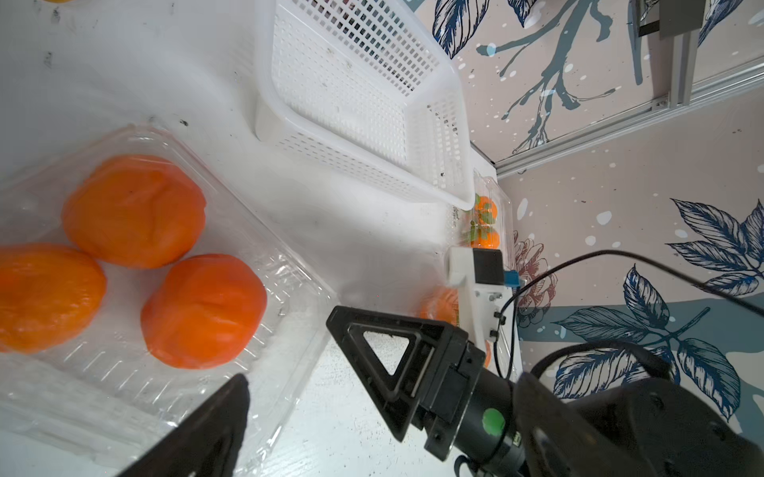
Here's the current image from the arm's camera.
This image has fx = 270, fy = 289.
<question>Placing a thin print of this photo face up on a lightbox and looking down, which side would the container at <91, 396> appear on: left or right?</question>
<answer>left</answer>
<question>Reading the photo left to right like a line of English text, do you come to the container at <91, 396> after or before the photo's centre?</question>
<answer>before</answer>
<question>If one sentence says the larger orange at <133, 212> is not left of centre and another says the larger orange at <133, 212> is not right of centre, which sentence is wrong, the first or the second?</question>
<answer>the first</answer>
